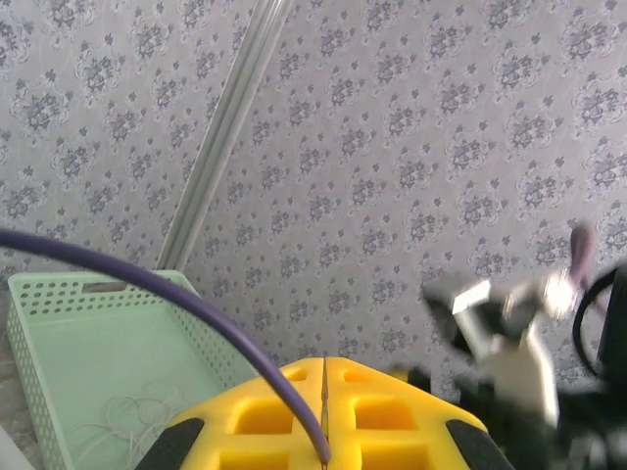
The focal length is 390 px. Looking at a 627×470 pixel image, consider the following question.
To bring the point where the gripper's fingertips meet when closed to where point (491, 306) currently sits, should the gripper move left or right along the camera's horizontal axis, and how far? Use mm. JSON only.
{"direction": "right", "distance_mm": 84}

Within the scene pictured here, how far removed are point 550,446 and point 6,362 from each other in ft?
1.946

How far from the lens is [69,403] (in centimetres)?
46.9

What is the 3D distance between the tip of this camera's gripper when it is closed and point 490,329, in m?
0.128

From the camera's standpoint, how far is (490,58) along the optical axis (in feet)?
1.819

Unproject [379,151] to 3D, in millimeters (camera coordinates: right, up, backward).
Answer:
(102, 140, -639)

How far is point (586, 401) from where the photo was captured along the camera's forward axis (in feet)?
0.687

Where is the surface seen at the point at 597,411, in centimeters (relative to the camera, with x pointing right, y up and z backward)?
(14.9, -9.4, -20.3)

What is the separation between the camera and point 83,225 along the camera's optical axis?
620 millimetres

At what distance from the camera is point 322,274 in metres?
0.706

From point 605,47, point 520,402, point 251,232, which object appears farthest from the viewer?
point 251,232

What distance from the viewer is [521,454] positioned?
0.164 metres

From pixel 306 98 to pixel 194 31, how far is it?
0.207 m

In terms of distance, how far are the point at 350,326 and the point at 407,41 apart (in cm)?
48.6

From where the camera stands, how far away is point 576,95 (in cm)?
51.5

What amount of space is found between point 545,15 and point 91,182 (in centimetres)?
70.0

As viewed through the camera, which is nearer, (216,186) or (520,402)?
(520,402)

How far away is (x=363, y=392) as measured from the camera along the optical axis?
2.86 inches

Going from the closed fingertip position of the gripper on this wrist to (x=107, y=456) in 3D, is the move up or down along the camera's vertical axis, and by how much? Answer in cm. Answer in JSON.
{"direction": "down", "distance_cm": 21.9}

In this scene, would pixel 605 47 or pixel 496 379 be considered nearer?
pixel 496 379

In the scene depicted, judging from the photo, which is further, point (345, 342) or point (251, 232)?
point (251, 232)

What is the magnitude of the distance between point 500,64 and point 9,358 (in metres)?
0.777

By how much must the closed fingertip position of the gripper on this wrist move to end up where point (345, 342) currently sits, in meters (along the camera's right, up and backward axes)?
(0.048, -0.159, -0.607)

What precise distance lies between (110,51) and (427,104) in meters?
0.459

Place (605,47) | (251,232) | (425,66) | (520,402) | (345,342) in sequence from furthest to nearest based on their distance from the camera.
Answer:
(251,232) > (345,342) > (425,66) > (605,47) > (520,402)

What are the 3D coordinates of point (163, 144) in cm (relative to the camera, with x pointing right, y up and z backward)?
(-27.0, 15.9, -66.5)

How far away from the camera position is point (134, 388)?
53.1 cm
